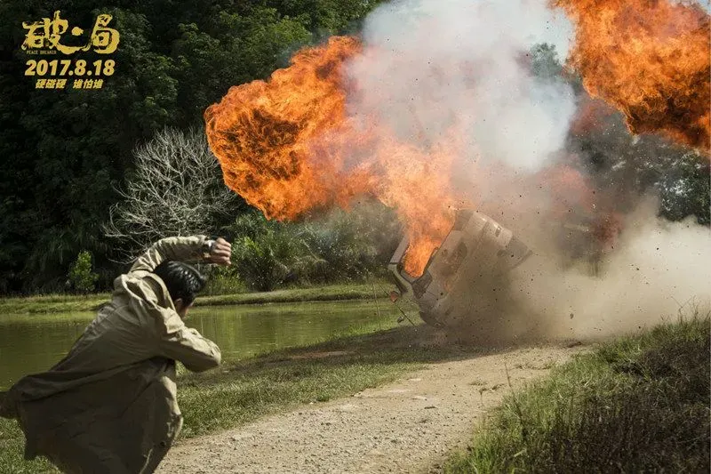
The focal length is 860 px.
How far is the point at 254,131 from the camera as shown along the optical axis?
1606cm

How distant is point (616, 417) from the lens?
6.13 metres

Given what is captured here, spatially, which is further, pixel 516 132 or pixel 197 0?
pixel 197 0

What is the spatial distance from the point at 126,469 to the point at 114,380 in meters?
0.47

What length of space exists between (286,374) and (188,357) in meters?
7.81

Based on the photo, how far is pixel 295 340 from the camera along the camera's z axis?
18.6 metres

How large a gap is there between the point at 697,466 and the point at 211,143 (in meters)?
12.4

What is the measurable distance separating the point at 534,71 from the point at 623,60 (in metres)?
2.94

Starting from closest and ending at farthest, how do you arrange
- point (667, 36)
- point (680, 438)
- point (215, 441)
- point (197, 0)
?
point (680, 438)
point (215, 441)
point (667, 36)
point (197, 0)

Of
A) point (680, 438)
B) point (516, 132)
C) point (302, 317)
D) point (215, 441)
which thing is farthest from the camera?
point (302, 317)

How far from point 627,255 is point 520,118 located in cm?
375

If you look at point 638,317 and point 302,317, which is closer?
point 638,317

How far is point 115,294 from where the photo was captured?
15.0 feet

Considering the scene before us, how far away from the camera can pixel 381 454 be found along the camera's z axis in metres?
7.38

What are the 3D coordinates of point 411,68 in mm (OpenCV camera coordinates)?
(1076, -3219, 16484)

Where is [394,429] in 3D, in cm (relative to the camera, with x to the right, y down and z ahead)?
(36, 182, 814)

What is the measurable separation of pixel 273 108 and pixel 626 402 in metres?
10.8

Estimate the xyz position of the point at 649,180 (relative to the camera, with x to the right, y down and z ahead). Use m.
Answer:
(9.44, -1.83, 27.80)

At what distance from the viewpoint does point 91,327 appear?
15.0ft

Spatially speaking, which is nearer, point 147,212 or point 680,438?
point 680,438

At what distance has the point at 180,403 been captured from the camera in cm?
1032

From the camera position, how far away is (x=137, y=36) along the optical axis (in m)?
42.6

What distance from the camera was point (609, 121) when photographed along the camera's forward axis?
86.9 ft
